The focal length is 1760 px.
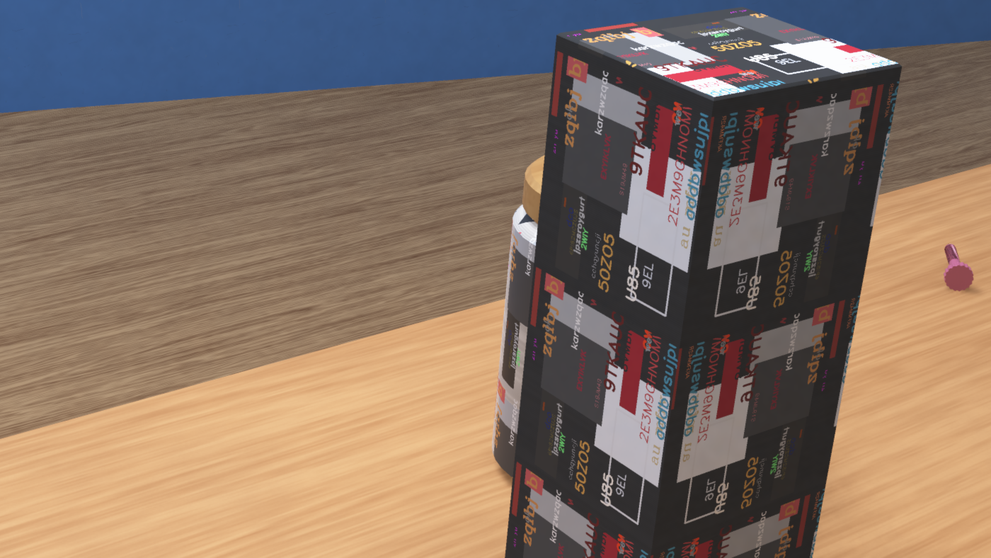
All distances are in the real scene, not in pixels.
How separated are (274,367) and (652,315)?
0.929 ft

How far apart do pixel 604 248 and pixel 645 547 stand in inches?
3.61

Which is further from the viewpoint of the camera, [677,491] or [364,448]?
[364,448]

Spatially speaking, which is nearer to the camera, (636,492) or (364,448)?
(636,492)

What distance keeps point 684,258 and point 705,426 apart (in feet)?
0.193

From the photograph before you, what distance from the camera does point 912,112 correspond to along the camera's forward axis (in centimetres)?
333.7

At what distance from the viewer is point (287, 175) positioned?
109.00 inches

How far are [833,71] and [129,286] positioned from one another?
1.933 meters

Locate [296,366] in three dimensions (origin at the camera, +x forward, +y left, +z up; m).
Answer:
(0.756, 0.085, -0.038)

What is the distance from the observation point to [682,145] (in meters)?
0.485

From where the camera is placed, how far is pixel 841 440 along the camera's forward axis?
2.410 feet

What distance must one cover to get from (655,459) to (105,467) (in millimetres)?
245

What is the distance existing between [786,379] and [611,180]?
0.086 meters

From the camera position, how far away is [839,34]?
3.670 meters

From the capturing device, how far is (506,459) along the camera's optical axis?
26.56 inches

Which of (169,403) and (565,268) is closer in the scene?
(565,268)

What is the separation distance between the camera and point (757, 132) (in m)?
0.488

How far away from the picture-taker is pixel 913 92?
3.461 metres

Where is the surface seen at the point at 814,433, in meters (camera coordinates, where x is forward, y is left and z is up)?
(0.560, -0.102, -0.049)

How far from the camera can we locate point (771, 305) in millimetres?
522

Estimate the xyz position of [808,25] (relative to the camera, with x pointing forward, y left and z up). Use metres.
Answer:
(3.623, -0.644, 0.521)
